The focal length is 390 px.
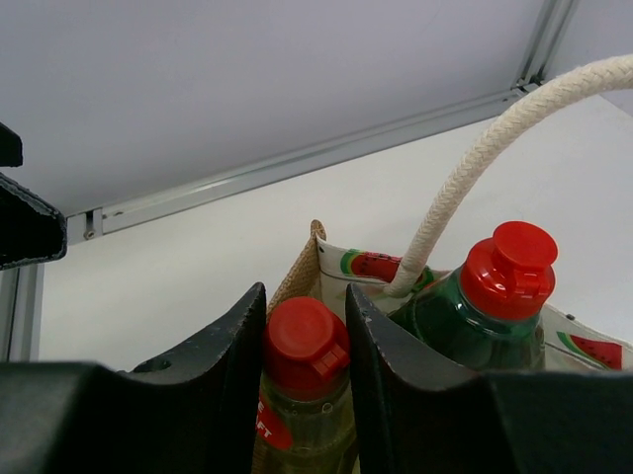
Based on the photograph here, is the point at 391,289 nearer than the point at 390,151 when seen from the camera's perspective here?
Yes

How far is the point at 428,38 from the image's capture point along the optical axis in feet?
1.570

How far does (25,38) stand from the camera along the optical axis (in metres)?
0.341

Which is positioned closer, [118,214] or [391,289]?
[391,289]

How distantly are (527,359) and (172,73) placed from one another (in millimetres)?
409

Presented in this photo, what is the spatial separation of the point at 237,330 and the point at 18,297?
389mm

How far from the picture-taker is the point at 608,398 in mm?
33

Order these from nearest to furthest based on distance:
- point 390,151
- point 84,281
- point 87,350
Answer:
1. point 87,350
2. point 84,281
3. point 390,151

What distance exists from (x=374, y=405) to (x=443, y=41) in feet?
1.700

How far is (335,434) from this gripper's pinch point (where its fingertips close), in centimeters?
5.4

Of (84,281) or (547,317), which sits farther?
(84,281)

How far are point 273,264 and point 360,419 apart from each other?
27.4 cm

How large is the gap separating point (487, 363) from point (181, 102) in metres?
0.406

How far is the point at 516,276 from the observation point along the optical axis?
0.125 m

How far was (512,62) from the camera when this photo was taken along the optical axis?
553 mm

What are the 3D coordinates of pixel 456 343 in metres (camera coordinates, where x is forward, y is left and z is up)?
(0.150, -0.054, -0.040)

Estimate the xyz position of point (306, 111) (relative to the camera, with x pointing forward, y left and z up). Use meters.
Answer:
(0.490, 0.013, 0.164)

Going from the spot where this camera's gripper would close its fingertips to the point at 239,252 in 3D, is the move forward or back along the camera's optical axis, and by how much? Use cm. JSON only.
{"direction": "forward", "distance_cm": 23.7}

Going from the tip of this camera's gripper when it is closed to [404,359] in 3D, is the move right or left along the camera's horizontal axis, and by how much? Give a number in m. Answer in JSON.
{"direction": "right", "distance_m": 0.022}

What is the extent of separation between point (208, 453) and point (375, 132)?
0.489m

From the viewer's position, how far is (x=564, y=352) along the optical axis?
177 millimetres

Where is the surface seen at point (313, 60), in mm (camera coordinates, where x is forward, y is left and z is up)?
(446, 4, 208)

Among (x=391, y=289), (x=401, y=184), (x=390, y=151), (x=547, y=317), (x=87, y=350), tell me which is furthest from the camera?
(x=390, y=151)

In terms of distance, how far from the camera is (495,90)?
0.578m

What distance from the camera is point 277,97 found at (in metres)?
0.463

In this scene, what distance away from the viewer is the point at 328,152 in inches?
19.22

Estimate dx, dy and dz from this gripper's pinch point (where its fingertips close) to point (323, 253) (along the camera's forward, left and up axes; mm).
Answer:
(49, -7, 13)
